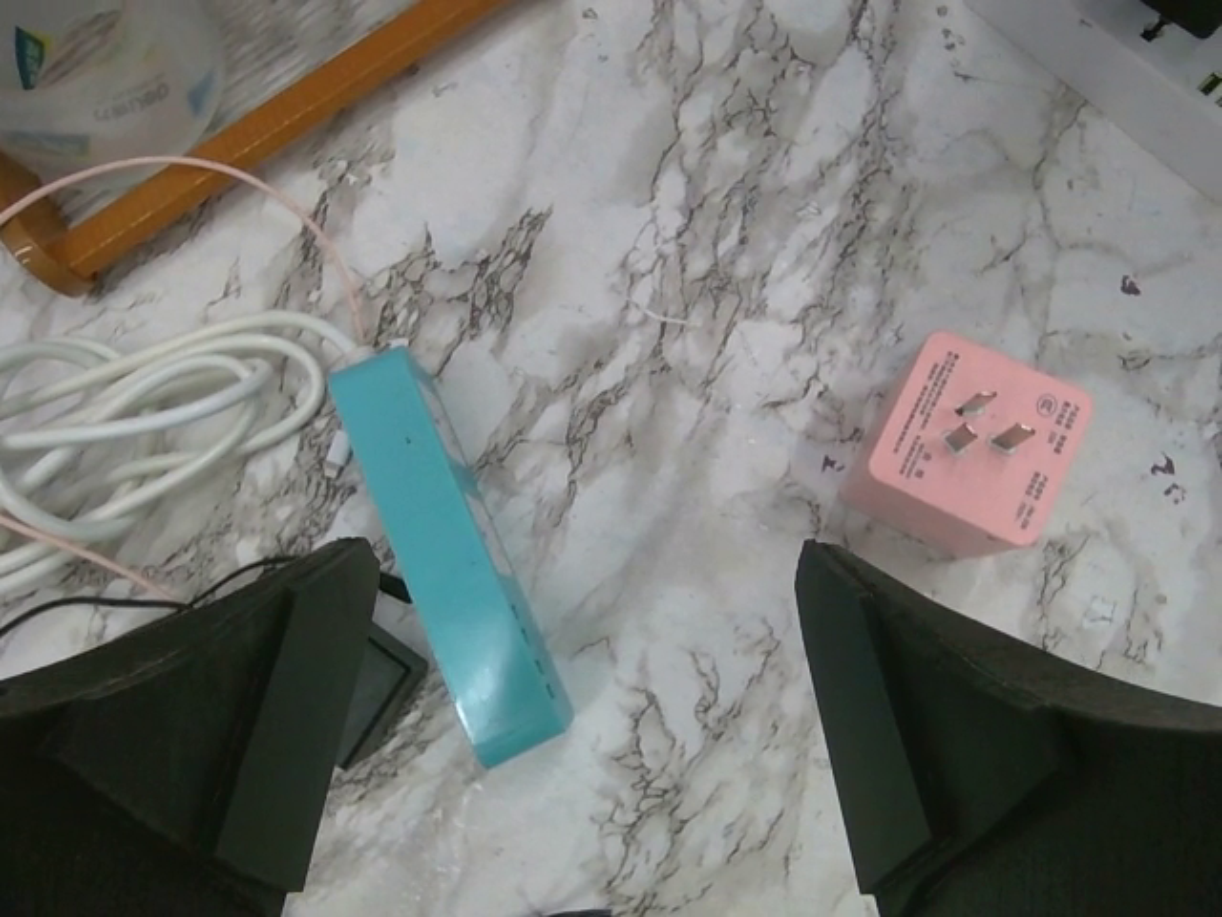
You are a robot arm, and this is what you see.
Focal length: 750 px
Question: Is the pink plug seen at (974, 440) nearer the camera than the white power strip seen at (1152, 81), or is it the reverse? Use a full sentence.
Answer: Comparing the pink plug seen at (974, 440) with the white power strip seen at (1152, 81), the nearer to the camera is the pink plug.

